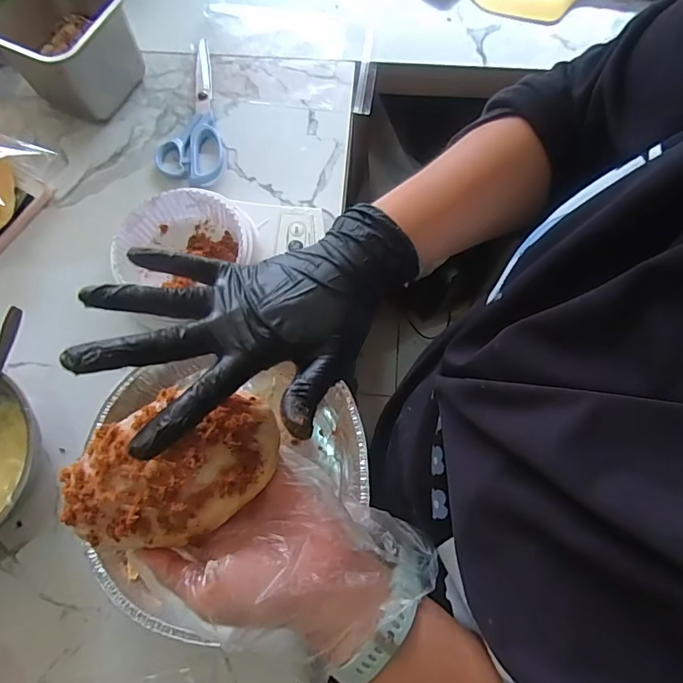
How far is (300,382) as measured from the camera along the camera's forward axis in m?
0.247

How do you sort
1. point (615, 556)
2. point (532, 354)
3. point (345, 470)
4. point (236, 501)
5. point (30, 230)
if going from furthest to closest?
1. point (30, 230)
2. point (345, 470)
3. point (236, 501)
4. point (532, 354)
5. point (615, 556)

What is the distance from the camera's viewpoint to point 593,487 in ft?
0.478

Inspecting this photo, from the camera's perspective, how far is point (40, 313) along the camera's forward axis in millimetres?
449

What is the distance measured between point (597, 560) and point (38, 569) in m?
0.414

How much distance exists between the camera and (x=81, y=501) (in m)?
0.266

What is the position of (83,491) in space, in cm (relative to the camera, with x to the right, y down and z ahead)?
(-14.5, 8.5, 26.5)

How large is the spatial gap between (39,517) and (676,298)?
458 mm

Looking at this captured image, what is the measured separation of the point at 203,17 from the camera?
572 millimetres

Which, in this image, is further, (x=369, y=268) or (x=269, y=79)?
(x=269, y=79)

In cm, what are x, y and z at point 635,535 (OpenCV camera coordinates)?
(8.3, 5.4, 13.2)

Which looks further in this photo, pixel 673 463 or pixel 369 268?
pixel 369 268

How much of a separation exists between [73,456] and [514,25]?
25.84 inches

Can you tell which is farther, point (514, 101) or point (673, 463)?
point (514, 101)

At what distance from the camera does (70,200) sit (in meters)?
0.487

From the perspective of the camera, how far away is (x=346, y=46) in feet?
1.809

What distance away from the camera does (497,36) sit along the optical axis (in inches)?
21.63

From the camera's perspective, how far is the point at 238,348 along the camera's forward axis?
0.251m

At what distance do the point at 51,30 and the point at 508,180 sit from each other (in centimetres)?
53.8

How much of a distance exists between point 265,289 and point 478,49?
0.458 meters

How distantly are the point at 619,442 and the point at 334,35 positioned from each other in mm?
575

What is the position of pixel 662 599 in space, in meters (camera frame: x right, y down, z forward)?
(0.087, 0.070, 0.127)

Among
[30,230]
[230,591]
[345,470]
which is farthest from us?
[30,230]
